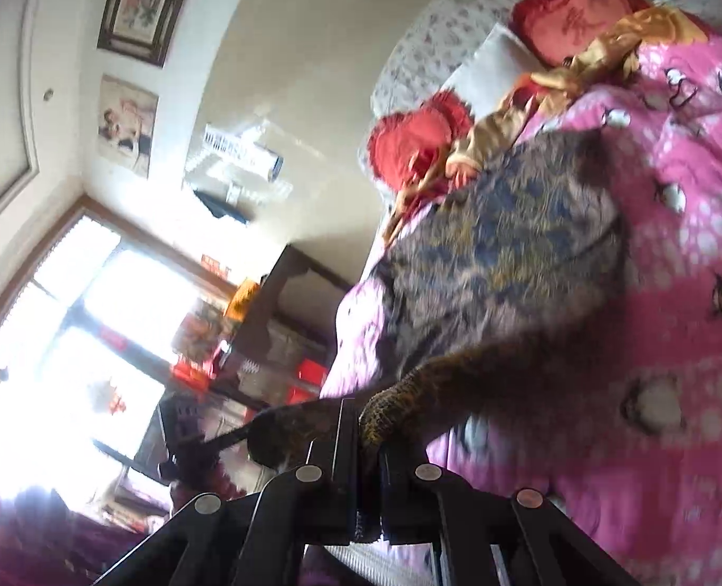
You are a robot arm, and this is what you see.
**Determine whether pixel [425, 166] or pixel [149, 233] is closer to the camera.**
pixel [425, 166]

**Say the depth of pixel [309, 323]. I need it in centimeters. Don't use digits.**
two hundred seventy-two centimetres

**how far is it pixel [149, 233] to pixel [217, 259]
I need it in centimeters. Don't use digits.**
seventy-nine centimetres

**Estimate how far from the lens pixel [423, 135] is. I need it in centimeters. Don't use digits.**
eighty-eight centimetres

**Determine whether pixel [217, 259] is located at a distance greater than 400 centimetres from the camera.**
no

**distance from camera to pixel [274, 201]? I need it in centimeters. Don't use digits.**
one hundred eighty-eight centimetres

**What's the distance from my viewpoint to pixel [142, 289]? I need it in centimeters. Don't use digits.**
two hundred thirty-one centimetres

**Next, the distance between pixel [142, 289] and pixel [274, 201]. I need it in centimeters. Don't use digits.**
one hundred forty-nine centimetres

